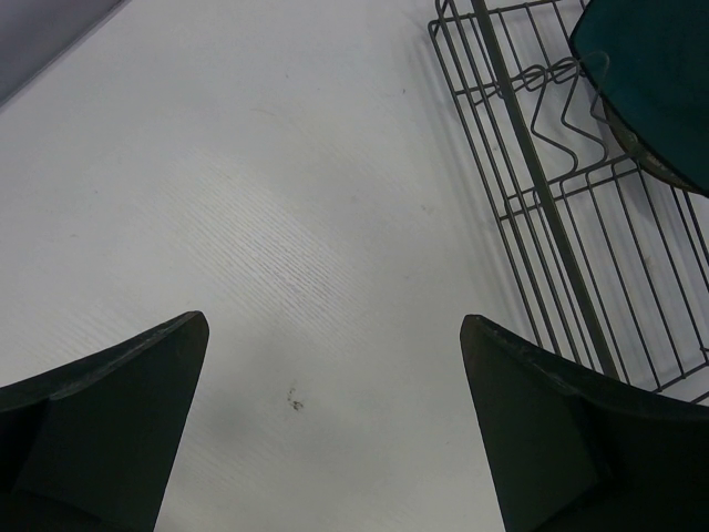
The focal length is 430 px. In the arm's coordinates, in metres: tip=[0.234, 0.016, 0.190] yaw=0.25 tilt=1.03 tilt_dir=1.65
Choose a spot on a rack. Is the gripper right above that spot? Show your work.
Rack: at (604, 243)
Where the gripper would land: (276, 323)
Gap right in the picture ≈ 0.294 m
Gap up in the picture ≈ 0.076 m
Picture right, in the arm's axes = (cos(yaw), sin(yaw)) = (cos(0.25), sin(0.25)) = (0.969, 0.247)
Picture up, in the arm's axes = (-sin(yaw), cos(yaw)) = (-0.247, 0.969)
Move = gap right × picture right + gap up × picture up = 0.294 × (0.969, 0.247) + 0.076 × (-0.247, 0.969) = (0.266, 0.146) m
Target = tip + move = (0.234, 0.016) + (0.266, 0.146) = (0.500, 0.162) m
Distance to move = √(0.266² + 0.146²) = 0.303 m
Lined up (within 0.02 m)? 0.303 ≥ 0.02, so no
